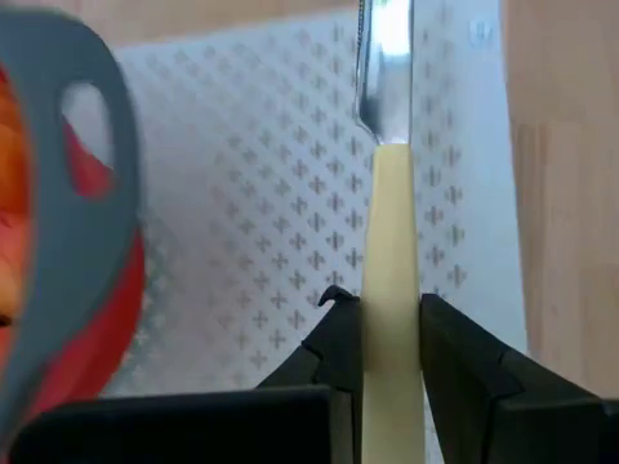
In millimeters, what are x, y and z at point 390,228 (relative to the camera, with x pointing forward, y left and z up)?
(106, -21, 1)

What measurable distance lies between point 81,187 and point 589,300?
0.27m

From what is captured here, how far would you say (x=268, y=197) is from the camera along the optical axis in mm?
183

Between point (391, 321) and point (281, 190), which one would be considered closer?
point (391, 321)

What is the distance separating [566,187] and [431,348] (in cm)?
23.7

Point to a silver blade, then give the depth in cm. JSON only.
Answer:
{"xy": [386, 65], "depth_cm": 12.0}

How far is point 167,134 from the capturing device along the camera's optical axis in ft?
0.68

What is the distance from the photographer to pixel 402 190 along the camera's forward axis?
110mm

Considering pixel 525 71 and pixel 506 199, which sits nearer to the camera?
pixel 506 199

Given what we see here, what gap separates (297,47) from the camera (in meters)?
0.20

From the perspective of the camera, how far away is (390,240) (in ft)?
0.34

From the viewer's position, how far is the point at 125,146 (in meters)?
0.11

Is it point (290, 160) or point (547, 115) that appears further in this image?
point (547, 115)

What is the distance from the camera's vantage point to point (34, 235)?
0.11 meters

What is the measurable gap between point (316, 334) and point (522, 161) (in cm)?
25.3

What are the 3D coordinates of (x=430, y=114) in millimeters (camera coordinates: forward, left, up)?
(167, -49, 48)

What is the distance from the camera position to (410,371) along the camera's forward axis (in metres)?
0.09

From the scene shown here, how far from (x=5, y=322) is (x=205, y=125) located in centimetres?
10.9

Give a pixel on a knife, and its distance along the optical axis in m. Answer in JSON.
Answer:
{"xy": [391, 245], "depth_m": 0.105}
